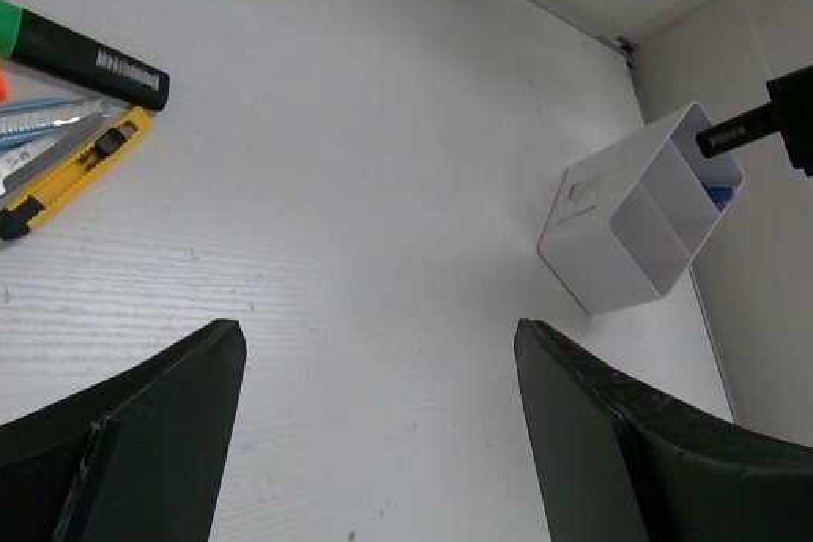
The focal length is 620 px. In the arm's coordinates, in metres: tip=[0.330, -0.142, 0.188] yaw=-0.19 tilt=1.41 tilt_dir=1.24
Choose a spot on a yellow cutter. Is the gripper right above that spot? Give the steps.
Yellow cutter: at (59, 185)
Going straight down, the gripper lands at: (124, 440)
Offset right in the picture ≈ -0.054 m
Offset up in the picture ≈ 0.108 m
Picture right, in the arm's axes = (cos(yaw), sin(yaw)) = (cos(-0.19), sin(-0.19)) = (0.982, -0.189)
Picture up, in the arm's axes = (-sin(yaw), cos(yaw)) = (0.189, 0.982)
Move = offset right × picture right + offset up × picture up = -0.054 × (0.982, -0.189) + 0.108 × (0.189, 0.982) = (-0.033, 0.116) m
New position = tip + move = (0.330, -0.142) + (-0.033, 0.116) = (0.297, -0.026) m
Distance to move = √((-0.033)² + 0.116²) = 0.121 m
Lined up (within 0.02 m)? 0.121 ≥ 0.02, so no
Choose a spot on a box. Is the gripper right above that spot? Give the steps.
Box: at (637, 208)
Going straight down, the gripper lands at: (124, 440)
Offset right in the picture ≈ 0.358 m
Offset up in the picture ≈ 0.225 m
Picture right, in the arm's axes = (cos(yaw), sin(yaw)) = (cos(-0.19), sin(-0.19)) = (0.982, -0.189)
Picture up, in the arm's axes = (-sin(yaw), cos(yaw)) = (0.189, 0.982)
Move = offset right × picture right + offset up × picture up = 0.358 × (0.982, -0.189) + 0.225 × (0.189, 0.982) = (0.394, 0.153) m
New position = tip + move = (0.330, -0.142) + (0.394, 0.153) = (0.724, 0.011) m
Distance to move = √(0.394² + 0.153²) = 0.423 m
Lined up (within 0.02 m)? 0.423 ≥ 0.02, so no
